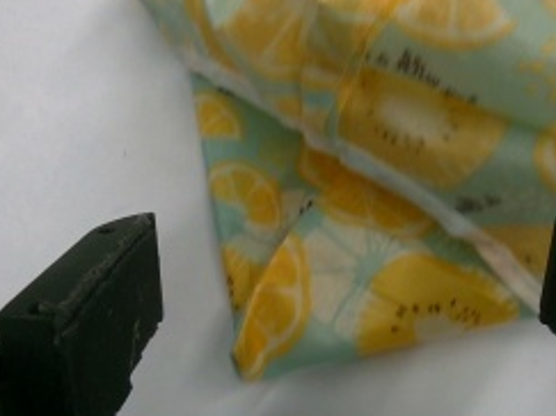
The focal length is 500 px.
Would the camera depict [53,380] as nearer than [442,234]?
Yes

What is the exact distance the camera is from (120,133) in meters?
0.194

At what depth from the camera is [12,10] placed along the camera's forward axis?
0.226m

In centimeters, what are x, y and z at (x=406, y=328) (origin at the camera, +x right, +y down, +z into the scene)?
(3.6, 3.4, 13.7)

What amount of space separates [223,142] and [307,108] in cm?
5.1

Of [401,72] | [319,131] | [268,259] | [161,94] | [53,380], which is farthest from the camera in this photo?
[161,94]

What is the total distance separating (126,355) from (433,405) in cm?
10.0

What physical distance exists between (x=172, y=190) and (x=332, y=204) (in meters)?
0.063

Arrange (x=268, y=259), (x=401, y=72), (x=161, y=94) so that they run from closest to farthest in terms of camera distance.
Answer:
(x=401, y=72), (x=268, y=259), (x=161, y=94)

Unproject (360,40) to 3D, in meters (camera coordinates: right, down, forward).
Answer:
(0.018, -0.037, 0.109)

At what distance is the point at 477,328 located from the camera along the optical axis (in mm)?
140

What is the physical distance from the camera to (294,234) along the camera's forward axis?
0.146 meters

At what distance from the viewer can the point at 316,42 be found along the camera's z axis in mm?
116

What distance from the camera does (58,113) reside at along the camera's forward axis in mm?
200

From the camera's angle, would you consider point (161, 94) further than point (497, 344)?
Yes

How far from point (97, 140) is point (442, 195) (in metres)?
0.132

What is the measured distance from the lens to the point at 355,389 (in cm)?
14.8

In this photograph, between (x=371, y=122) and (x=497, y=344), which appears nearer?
(x=371, y=122)

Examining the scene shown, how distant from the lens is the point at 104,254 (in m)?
0.081

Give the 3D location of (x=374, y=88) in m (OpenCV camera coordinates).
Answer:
(0.023, -0.029, 0.119)

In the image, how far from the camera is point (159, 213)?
0.585 ft

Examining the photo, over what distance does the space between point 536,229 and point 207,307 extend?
0.330ft

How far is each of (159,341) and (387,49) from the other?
11.0 cm
